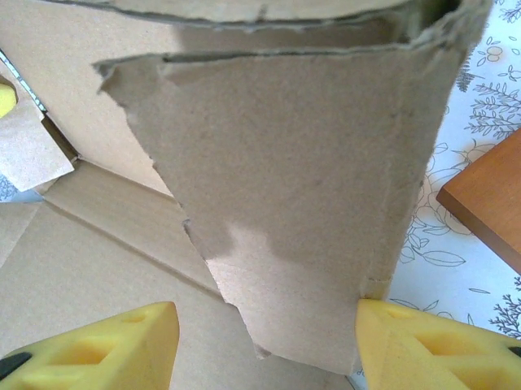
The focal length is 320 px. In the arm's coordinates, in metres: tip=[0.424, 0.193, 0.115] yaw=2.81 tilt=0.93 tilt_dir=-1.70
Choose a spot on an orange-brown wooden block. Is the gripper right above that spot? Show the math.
Orange-brown wooden block: pixel (488, 195)
Where the gripper would land: (286, 323)
Offset right in the picture ≈ 0.100 m
Offset up in the picture ≈ 0.062 m
Picture right, in the arm's axes = (cos(yaw), sin(yaw)) = (cos(2.81), sin(2.81)) = (-0.946, 0.326)
Picture up, in the arm's axes = (-sin(yaw), cos(yaw)) = (-0.326, -0.946)
Move = offset right × picture right + offset up × picture up = 0.100 × (-0.946, 0.326) + 0.062 × (-0.326, -0.946) = (-0.115, -0.026) m
New position = tip + move = (0.424, 0.193) + (-0.115, -0.026) = (0.309, 0.167) m
Length of the move = √((-0.115)² + (-0.026)²) = 0.118 m
Lined up (within 0.02 m)? 0.118 ≥ 0.02, so no
